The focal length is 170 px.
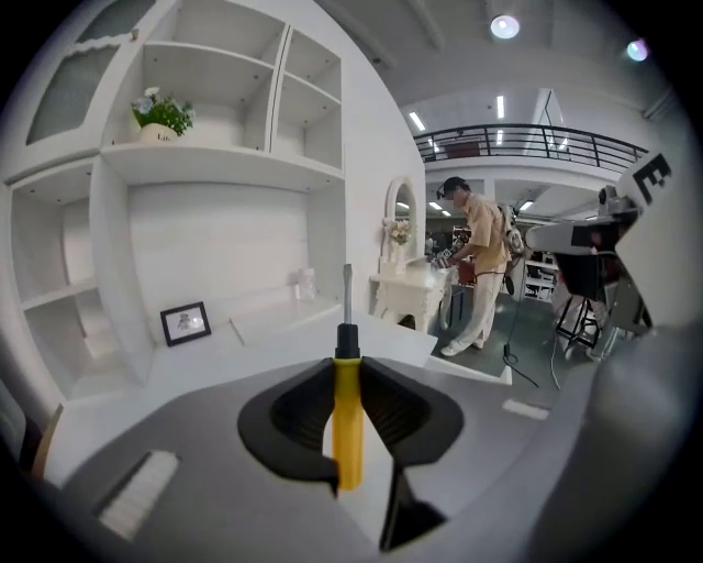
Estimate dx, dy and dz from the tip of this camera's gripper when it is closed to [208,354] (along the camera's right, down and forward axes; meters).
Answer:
(-0.391, 0.157, 0.248)

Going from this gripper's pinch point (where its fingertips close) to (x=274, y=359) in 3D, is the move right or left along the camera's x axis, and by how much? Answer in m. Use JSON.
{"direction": "left", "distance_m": 0.192}

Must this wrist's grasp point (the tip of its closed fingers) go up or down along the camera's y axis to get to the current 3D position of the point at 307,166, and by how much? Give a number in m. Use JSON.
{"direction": "up", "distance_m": 0.390}

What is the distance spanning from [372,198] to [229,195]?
0.916 m

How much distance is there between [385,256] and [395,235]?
217mm

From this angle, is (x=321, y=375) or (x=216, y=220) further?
(x=216, y=220)

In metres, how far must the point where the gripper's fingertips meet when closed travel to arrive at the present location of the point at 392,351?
0.354

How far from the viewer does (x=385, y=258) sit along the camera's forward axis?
128.8cm

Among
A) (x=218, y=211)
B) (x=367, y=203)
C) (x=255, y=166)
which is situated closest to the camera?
(x=255, y=166)

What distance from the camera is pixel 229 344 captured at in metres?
0.414

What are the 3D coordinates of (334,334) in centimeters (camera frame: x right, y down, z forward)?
(-3.7, 17.3, 49.7)

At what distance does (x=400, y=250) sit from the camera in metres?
1.246

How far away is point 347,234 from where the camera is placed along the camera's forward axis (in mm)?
610

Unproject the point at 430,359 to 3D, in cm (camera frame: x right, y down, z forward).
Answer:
(25.2, 24.2, 44.1)

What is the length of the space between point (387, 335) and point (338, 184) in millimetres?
563

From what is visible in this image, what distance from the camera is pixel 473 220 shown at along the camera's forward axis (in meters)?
1.033

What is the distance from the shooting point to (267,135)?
0.326m

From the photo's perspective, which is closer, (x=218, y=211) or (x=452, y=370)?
(x=452, y=370)

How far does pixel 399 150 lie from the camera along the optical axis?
4.339ft

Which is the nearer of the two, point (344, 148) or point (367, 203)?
point (344, 148)

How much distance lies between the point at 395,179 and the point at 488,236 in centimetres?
86.4

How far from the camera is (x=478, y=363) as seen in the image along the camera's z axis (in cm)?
126.9

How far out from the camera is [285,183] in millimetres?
560

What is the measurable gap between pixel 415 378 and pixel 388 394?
0.056 ft

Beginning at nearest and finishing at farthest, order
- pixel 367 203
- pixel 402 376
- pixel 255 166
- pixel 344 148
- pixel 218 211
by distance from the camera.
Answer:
1. pixel 402 376
2. pixel 255 166
3. pixel 218 211
4. pixel 344 148
5. pixel 367 203

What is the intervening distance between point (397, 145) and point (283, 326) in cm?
174.5

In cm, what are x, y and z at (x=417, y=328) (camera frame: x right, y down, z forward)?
(48.2, 33.2, 104.1)
